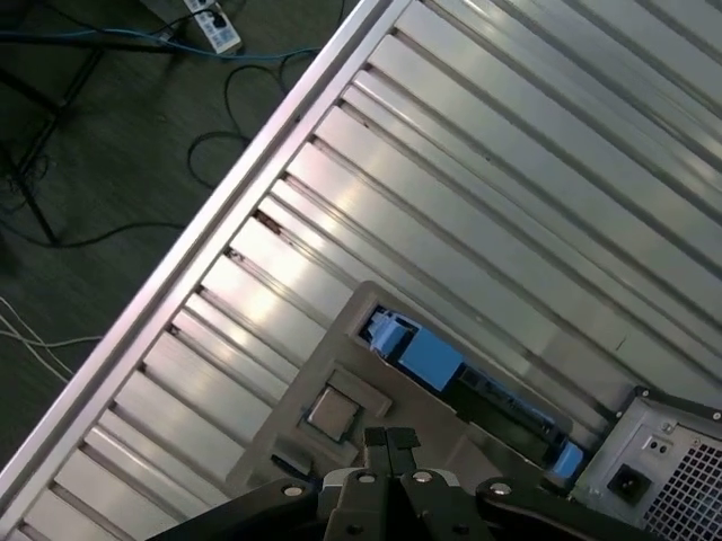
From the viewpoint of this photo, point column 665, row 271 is 389 millimetres away.
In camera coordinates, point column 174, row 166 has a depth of 1204 millimetres.
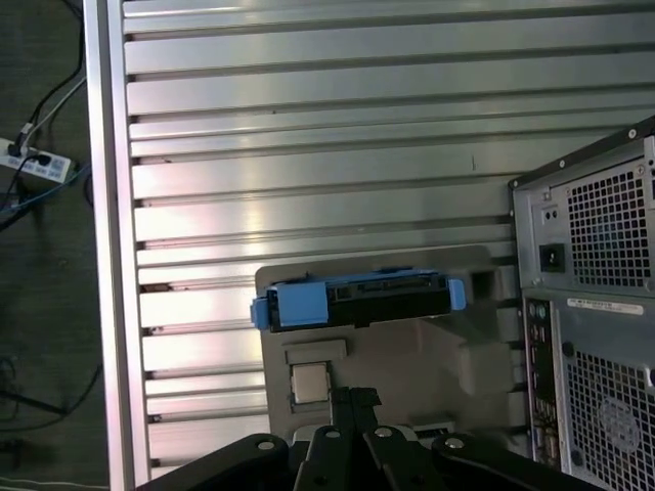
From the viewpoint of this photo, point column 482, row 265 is 376 millimetres away.
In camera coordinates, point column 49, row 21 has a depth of 1241 millimetres.
